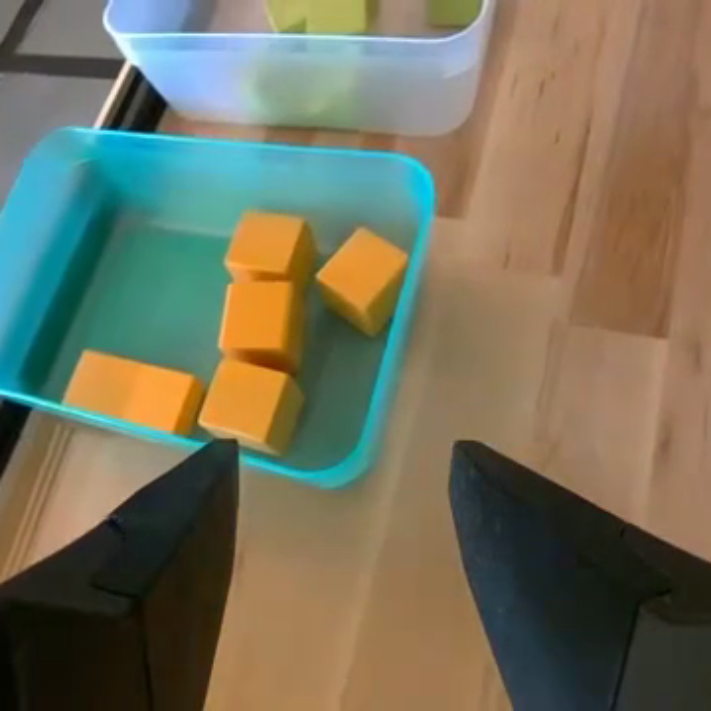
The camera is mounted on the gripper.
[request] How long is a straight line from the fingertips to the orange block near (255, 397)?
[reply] 14.9 centimetres
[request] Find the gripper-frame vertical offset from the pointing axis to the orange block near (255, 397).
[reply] down 4.6 centimetres
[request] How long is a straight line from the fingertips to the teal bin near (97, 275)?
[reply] 26.4 centimetres
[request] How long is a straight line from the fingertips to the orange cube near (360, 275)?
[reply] 16.7 centimetres
